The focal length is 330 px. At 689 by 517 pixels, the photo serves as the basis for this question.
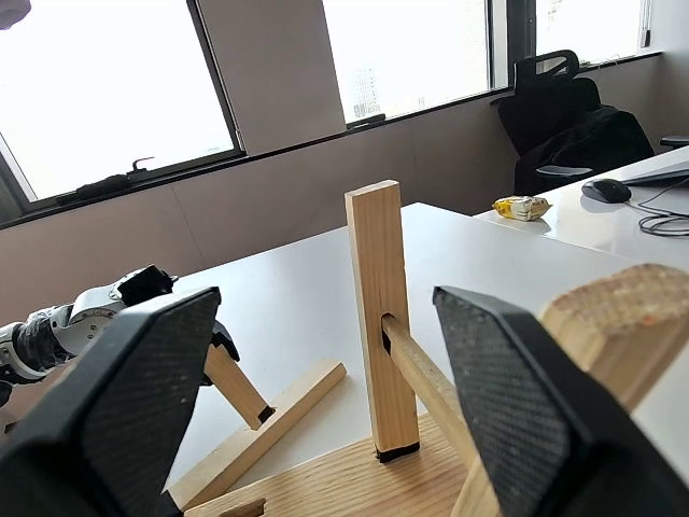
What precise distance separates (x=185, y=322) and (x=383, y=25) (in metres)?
1.88

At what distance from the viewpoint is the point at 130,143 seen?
4.594ft

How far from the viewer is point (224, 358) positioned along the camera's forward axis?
0.893ft

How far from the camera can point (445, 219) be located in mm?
799

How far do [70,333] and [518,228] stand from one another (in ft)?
2.41

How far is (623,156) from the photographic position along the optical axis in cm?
136.0

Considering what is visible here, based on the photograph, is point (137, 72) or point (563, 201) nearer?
point (563, 201)

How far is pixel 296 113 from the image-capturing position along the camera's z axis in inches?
56.11

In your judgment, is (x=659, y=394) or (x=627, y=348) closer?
(x=627, y=348)

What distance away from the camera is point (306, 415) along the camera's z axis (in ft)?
1.21

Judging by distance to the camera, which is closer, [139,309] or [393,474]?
[139,309]

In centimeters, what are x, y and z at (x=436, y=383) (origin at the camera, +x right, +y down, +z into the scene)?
(5.5, 5.7, 17.4)

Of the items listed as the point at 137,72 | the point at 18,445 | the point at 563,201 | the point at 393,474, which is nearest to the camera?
the point at 18,445

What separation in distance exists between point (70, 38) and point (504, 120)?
1841 mm

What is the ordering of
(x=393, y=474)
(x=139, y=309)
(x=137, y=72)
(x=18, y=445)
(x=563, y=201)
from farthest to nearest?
(x=137, y=72) > (x=563, y=201) > (x=393, y=474) > (x=139, y=309) > (x=18, y=445)

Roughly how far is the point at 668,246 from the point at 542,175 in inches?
36.10

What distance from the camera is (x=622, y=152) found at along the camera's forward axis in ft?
4.46

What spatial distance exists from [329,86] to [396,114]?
15.11 inches

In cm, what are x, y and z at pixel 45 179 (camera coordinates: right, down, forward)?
(-121.8, -41.5, 137.5)

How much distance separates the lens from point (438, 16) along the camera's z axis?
5.176ft

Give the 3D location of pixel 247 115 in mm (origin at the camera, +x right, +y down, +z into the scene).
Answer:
(-367, -684, 1387)

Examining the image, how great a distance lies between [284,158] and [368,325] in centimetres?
136.7

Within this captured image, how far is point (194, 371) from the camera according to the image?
0.09 metres
